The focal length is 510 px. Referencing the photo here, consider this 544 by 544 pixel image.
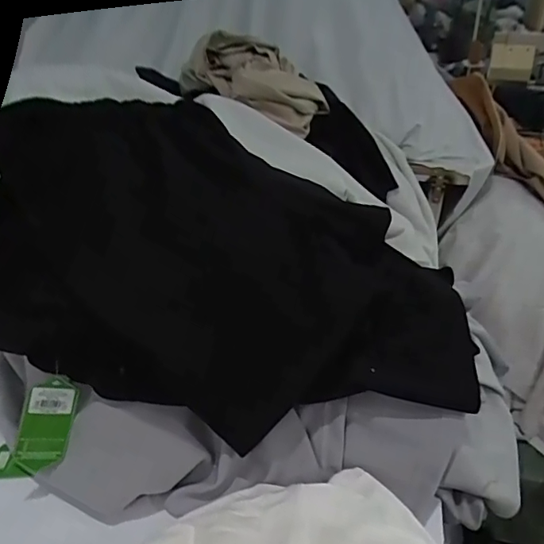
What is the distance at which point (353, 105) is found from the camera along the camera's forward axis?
4.534 feet

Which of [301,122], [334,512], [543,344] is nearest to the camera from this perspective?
[334,512]

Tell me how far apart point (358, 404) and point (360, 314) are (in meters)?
0.098

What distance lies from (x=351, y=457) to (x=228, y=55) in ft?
2.858

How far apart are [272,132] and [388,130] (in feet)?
1.732

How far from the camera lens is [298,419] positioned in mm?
550

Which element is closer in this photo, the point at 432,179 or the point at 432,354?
the point at 432,354

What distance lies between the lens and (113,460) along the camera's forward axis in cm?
50.8

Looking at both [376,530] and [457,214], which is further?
[457,214]

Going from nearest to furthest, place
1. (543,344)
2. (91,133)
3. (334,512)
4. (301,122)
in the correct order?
(334,512)
(91,133)
(301,122)
(543,344)

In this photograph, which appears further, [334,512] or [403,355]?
[403,355]

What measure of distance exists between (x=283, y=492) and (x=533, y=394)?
99.3cm

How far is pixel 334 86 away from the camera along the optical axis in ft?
4.778

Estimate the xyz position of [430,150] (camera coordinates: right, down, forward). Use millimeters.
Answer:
(434, -332, 1382)

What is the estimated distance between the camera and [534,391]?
48.35 inches

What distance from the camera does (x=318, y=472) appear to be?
532 millimetres

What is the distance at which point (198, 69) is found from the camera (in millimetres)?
1084

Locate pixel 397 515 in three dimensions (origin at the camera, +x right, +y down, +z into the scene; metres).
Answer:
(0.117, 0.226, 0.470)

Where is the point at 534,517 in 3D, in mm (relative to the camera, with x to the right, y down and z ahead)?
(583, 544, 1120)

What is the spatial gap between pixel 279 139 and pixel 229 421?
611mm

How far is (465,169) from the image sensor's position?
1352 mm

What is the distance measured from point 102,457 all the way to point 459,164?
1.170 m

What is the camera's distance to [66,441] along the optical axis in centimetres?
51.4
